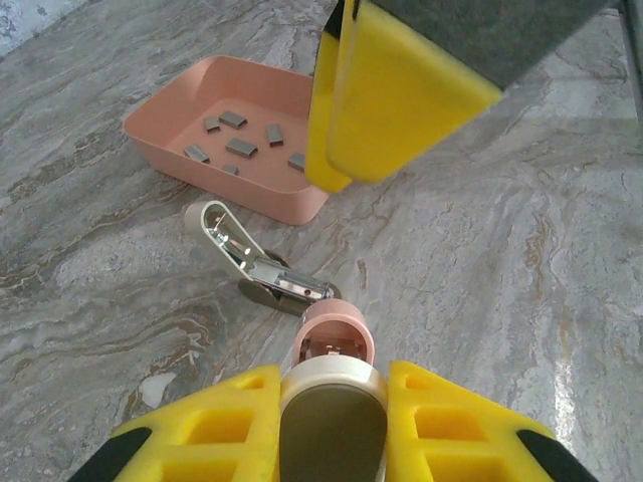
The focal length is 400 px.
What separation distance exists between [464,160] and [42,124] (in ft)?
1.369

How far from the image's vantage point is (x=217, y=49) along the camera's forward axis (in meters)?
0.473

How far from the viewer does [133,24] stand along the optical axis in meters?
0.524

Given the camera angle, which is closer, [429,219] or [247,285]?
[247,285]

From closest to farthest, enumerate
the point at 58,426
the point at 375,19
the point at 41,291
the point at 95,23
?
the point at 375,19
the point at 58,426
the point at 41,291
the point at 95,23

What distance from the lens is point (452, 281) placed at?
0.268 m

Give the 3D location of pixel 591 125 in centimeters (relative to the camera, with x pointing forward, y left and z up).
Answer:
(35.8, -24.3, 10.7)

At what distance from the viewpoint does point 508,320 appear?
0.249 m

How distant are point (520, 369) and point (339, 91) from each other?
210 millimetres

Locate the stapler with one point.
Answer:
(335,351)

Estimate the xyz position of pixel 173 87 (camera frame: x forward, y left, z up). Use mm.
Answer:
(354, 138, 139)

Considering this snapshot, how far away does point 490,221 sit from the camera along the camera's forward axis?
0.975ft

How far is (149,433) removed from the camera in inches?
2.42

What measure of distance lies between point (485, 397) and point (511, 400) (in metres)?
0.014

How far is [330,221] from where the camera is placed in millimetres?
305

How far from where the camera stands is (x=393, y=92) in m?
0.084

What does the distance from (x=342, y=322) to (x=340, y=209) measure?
209 mm

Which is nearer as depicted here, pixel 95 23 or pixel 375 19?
pixel 375 19
